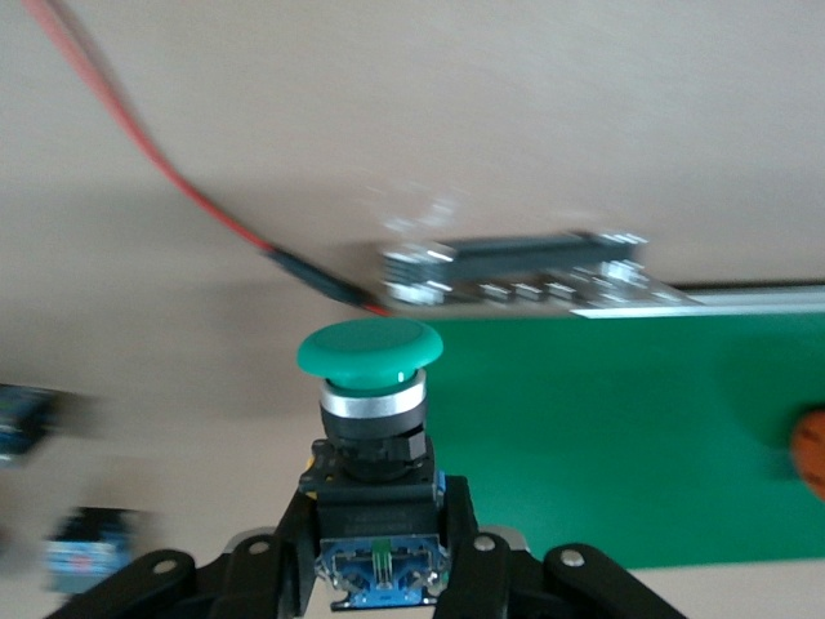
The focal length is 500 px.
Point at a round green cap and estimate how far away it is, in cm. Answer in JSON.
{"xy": [374, 355], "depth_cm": 12.7}
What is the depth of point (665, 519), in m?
0.25
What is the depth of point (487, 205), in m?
0.27
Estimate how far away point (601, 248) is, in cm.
23.7
